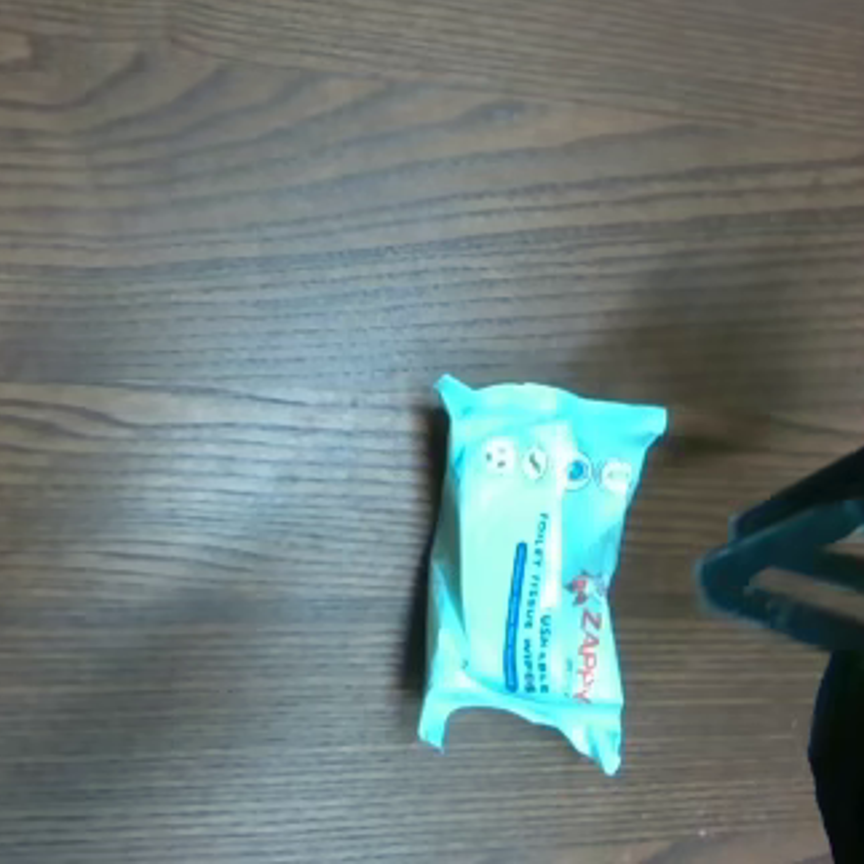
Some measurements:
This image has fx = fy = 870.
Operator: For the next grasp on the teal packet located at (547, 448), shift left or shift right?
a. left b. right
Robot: b
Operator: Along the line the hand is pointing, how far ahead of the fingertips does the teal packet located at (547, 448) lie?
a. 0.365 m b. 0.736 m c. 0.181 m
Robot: c
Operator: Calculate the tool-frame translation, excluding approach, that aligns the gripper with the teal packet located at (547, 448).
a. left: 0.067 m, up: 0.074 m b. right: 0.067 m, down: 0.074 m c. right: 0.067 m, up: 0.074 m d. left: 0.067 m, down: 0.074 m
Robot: b
